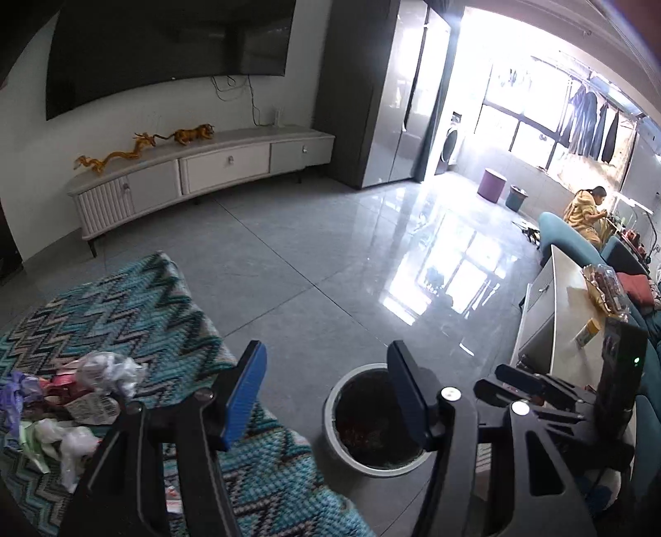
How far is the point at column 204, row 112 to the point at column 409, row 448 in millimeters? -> approx 1891 mm
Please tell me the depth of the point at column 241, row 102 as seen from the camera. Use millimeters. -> Maybe 1345 mm.
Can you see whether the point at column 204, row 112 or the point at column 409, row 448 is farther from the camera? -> the point at column 204, row 112
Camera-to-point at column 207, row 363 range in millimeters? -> It's roughly 251 mm from the lens.
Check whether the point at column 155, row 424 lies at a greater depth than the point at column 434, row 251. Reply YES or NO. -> NO
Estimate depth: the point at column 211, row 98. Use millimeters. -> Its depth is about 1180 mm.
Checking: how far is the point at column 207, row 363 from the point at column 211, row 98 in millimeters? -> It comes to 1652 mm.
